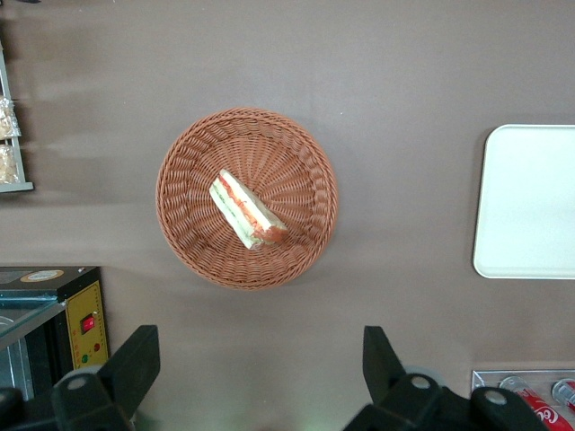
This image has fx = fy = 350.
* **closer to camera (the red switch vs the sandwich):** The sandwich
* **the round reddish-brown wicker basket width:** 291 mm
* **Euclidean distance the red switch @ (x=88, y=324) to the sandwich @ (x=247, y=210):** 353 mm
